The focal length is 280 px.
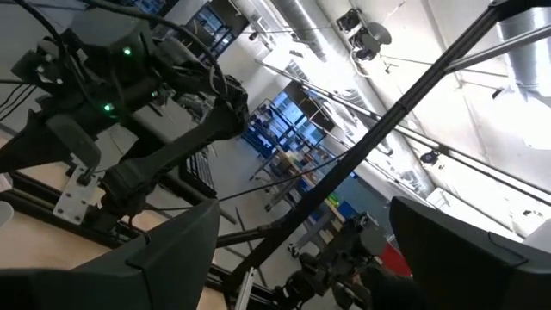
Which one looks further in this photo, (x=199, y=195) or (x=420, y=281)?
(x=199, y=195)

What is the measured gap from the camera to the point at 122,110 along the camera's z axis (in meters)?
0.351

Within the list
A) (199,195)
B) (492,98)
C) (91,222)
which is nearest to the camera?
(91,222)

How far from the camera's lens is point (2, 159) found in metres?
0.307

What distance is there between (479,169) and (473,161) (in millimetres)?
103

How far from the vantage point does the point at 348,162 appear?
70.0 cm

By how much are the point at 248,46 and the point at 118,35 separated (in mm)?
5184

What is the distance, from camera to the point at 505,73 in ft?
9.122

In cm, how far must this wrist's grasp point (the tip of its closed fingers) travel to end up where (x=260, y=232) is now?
60.9

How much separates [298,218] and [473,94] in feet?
11.503

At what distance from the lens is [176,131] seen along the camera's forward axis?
998 millimetres

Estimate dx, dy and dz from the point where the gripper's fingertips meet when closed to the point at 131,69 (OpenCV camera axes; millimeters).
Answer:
(-183, -124, 218)

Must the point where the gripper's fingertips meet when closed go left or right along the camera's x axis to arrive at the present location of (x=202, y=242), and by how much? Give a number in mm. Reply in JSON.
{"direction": "left", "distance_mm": 34}

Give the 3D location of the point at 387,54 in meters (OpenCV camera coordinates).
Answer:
(1.571, -1.475, 3.958)

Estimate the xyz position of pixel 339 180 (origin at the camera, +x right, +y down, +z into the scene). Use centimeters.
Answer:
(15.7, 5.7, 70.7)

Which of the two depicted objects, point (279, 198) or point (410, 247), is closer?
point (410, 247)

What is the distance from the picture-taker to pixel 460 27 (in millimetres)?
2708

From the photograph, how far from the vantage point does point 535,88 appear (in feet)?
6.687

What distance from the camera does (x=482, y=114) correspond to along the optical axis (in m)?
3.378

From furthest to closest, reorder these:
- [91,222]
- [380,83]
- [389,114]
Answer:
1. [380,83]
2. [389,114]
3. [91,222]

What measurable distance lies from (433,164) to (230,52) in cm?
413.4

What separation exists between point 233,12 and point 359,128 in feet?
9.928

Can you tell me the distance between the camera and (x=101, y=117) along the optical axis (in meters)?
0.337

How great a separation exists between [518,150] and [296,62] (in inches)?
140.92

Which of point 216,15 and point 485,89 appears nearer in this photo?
point 485,89

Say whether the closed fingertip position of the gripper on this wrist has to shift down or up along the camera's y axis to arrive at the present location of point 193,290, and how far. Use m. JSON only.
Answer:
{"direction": "down", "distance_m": 0.021}

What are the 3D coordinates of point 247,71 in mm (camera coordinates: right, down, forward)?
(-558, -1604, 5142)
